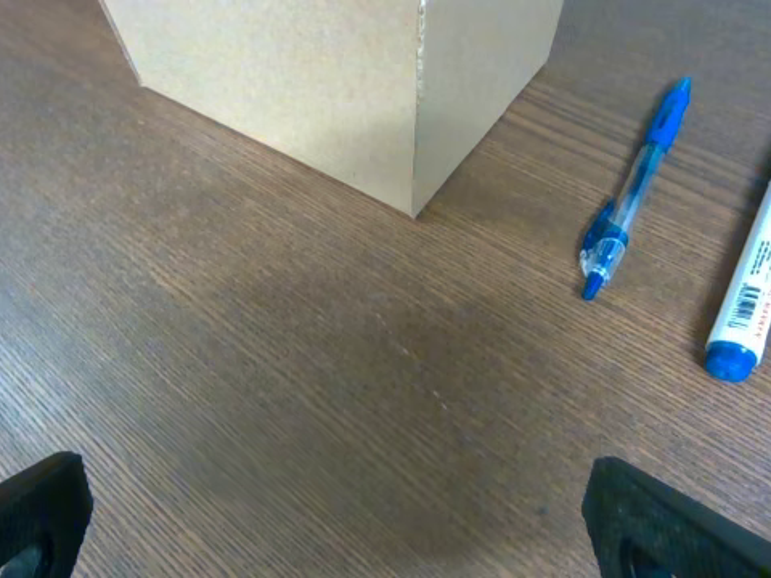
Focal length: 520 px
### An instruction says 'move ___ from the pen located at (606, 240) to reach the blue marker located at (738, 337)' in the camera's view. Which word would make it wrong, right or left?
left

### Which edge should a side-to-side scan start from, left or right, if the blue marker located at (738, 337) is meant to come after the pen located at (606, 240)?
left

